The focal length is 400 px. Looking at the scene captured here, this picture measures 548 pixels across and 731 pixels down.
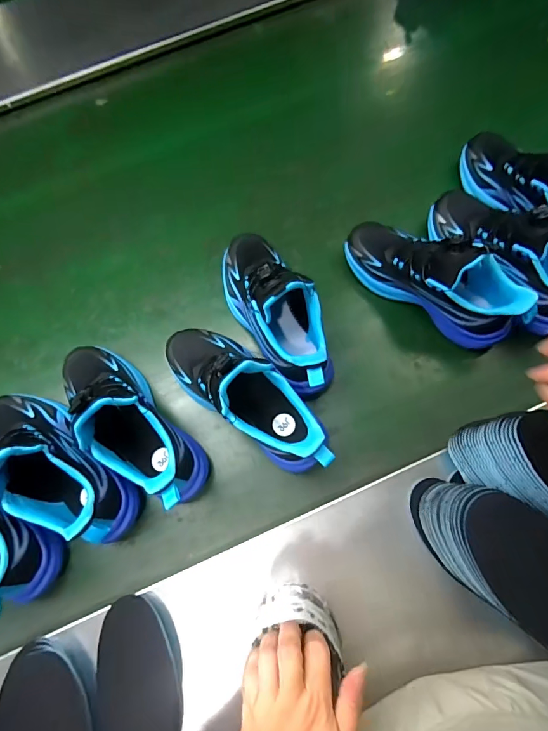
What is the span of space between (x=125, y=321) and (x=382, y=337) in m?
0.36

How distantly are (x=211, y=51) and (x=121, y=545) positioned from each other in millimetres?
849

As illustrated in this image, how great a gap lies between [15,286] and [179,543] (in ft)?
1.44

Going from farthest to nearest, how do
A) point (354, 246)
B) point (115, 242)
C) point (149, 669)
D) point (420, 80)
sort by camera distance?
1. point (420, 80)
2. point (115, 242)
3. point (354, 246)
4. point (149, 669)

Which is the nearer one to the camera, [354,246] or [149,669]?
[149,669]

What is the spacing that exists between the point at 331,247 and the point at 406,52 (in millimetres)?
477

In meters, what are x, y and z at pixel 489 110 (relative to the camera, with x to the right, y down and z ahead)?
(0.391, -0.461, 0.721)

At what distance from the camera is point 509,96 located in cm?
70.5

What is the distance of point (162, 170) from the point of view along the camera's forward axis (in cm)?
63.5

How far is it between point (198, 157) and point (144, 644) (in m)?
0.67

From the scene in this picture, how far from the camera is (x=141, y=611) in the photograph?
427mm

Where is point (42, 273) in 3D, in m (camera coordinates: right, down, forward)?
(-0.345, -0.137, 0.595)

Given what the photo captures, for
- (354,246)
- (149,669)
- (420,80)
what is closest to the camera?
(149,669)

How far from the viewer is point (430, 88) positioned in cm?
73.7

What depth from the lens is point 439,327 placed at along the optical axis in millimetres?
529

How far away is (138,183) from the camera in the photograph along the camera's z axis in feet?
2.05

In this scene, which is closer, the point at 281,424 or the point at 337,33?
the point at 281,424

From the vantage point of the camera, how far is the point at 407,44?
0.76m

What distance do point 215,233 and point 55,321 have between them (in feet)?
0.86

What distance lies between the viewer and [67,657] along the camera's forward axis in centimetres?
42.3

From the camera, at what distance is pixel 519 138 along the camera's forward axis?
2.291 ft

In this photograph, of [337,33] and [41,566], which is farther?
[337,33]

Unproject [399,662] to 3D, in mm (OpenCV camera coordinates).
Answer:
(130, 305, 410)
